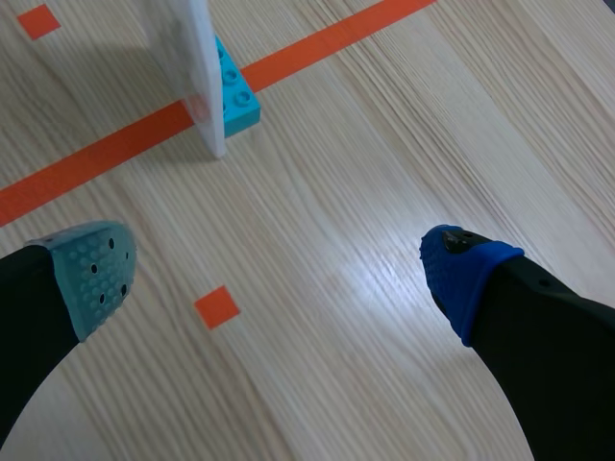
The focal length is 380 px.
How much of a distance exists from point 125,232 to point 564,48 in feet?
1.177

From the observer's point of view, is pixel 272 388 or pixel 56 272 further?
pixel 272 388

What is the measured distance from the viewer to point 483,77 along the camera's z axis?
0.286 meters

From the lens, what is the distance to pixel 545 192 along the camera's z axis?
273mm

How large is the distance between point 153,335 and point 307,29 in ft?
0.756

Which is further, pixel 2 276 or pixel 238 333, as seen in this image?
pixel 238 333

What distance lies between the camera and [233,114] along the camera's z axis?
0.226m

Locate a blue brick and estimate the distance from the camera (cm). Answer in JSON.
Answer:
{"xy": [235, 91], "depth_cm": 23.0}

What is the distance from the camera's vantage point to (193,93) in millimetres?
198

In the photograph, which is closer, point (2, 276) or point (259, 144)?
point (2, 276)

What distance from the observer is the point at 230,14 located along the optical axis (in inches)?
10.37

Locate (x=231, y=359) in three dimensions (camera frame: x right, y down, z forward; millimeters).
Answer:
(-48, 76, 217)

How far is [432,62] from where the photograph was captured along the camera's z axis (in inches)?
11.09

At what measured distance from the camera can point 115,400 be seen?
0.666 feet

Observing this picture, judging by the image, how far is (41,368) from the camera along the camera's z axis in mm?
86

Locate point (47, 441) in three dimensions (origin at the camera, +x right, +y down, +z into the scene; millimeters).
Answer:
(-139, 111, 194)

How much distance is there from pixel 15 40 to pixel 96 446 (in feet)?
0.819

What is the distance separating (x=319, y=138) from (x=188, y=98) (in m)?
0.086
